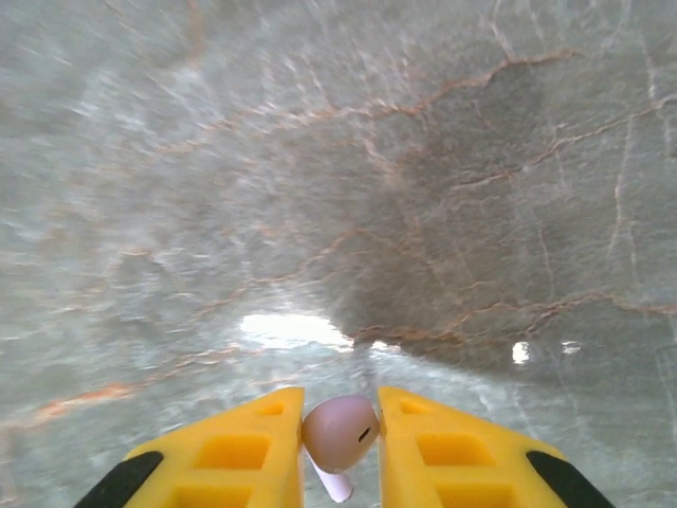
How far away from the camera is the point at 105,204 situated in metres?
0.12

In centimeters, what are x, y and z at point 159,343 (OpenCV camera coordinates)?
(-5.7, 2.9, 12.8)

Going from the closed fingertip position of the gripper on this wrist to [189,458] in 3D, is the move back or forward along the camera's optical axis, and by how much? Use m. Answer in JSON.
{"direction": "back", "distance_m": 0.032}

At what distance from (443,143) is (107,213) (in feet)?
0.31

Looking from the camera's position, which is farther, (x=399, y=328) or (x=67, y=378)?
(x=67, y=378)

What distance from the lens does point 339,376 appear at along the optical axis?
11.4cm

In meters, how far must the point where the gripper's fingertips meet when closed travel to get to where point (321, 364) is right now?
0.02

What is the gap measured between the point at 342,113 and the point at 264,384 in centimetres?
7.9

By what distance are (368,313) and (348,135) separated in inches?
1.73

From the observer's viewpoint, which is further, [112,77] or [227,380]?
[227,380]

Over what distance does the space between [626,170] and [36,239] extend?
0.528 feet

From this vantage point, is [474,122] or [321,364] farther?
[321,364]

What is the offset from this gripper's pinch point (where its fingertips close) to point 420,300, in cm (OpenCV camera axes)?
(1.8, -2.3, 0.7)

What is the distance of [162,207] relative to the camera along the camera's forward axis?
11.3 cm

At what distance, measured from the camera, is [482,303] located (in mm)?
96

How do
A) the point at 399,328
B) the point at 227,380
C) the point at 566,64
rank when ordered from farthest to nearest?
the point at 227,380
the point at 399,328
the point at 566,64

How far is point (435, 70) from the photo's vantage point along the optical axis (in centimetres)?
8.4

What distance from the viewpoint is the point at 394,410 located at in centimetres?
7.7

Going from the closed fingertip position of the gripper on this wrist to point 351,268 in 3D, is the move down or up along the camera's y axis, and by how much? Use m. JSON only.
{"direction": "up", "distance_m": 0.031}

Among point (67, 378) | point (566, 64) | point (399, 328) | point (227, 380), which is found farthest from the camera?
point (67, 378)

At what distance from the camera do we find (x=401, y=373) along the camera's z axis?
108mm

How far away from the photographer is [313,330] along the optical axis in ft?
0.36

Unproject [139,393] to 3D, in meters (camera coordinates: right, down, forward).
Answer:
(-0.069, 0.048, 0.138)

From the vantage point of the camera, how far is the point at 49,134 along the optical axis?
0.381 ft

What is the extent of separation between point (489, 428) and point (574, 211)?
0.155 feet

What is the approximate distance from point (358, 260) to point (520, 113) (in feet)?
0.16

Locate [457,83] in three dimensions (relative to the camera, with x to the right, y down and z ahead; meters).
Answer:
(0.023, -0.034, 0.084)
